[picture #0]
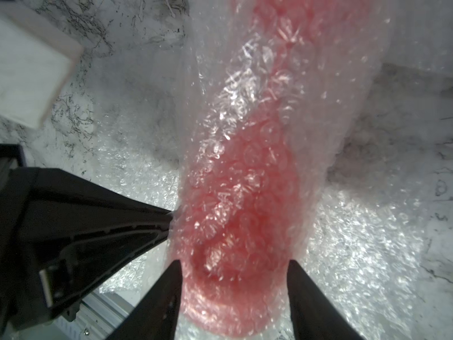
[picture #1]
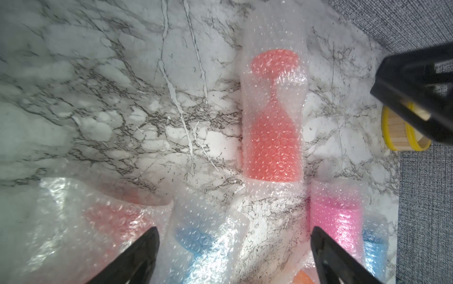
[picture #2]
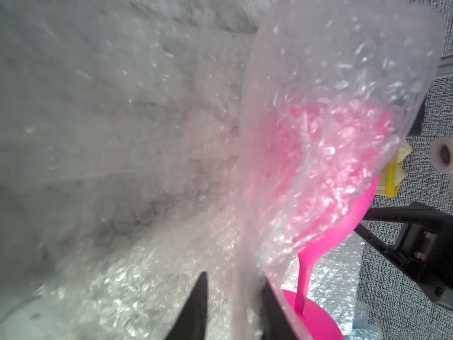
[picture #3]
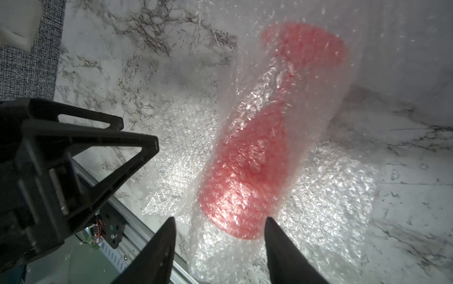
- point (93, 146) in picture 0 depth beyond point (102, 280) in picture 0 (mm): 126
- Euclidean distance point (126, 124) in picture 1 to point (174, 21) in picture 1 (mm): 150
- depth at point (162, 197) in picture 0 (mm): 219
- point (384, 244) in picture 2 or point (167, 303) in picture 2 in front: point (167, 303) in picture 2
